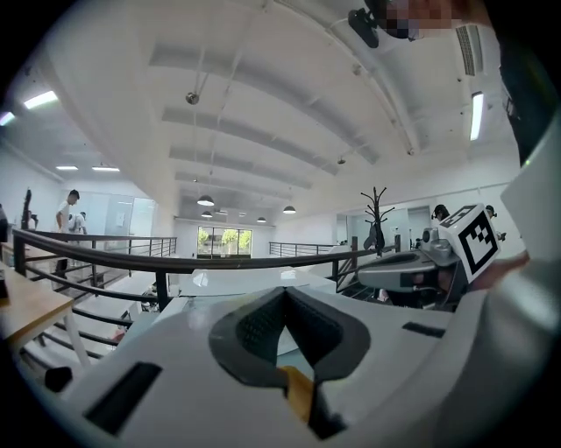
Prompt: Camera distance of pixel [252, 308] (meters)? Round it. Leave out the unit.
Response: 0.07

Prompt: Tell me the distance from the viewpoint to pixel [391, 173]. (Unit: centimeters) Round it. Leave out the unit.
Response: 328

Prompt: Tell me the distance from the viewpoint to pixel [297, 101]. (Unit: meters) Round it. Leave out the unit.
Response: 1.98

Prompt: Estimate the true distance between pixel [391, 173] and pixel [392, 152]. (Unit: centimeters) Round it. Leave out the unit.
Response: 65

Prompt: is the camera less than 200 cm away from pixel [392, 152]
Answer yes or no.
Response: no

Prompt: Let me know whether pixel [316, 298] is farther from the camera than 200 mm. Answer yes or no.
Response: no

